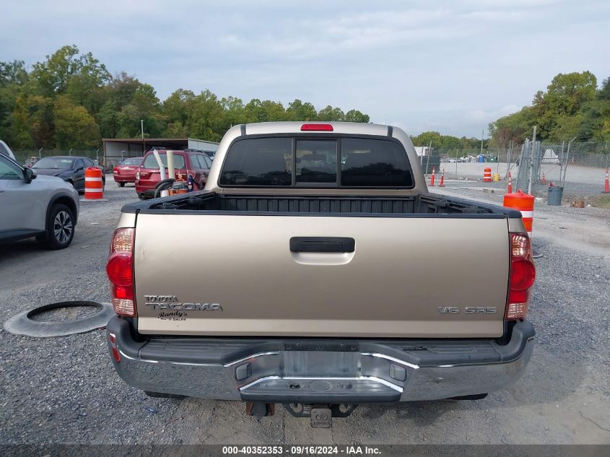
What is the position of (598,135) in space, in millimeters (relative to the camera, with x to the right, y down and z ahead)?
(31485, -10004, 51594)

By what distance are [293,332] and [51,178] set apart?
7471mm

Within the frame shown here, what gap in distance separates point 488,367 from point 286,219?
4.25ft

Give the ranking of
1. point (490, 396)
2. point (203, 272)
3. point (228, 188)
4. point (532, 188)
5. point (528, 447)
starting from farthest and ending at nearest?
point (532, 188) > point (228, 188) > point (490, 396) > point (528, 447) > point (203, 272)

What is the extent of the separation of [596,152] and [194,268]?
32.5 metres

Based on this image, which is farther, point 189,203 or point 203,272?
point 189,203

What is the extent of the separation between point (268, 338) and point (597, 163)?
29.9 meters

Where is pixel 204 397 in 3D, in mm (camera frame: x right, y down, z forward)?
(-527, 888, 2523)

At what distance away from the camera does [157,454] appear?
2.83 metres

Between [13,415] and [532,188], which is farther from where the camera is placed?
[532,188]

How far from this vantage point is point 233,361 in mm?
2443

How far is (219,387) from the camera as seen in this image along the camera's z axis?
246cm

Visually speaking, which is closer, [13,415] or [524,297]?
[524,297]

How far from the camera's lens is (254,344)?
251 centimetres

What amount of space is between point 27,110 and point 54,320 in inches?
2562

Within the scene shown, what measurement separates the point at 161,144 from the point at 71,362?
139 ft

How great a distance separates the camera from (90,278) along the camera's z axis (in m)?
6.69

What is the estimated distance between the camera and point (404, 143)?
4.47m

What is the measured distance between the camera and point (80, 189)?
18359 millimetres

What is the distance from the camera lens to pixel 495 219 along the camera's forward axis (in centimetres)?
250

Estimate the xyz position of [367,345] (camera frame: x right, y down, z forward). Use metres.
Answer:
(0.33, 0.61, 2.52)

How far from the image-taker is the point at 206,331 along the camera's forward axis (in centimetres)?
256

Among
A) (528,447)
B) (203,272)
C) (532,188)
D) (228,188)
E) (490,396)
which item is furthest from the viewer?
(532,188)
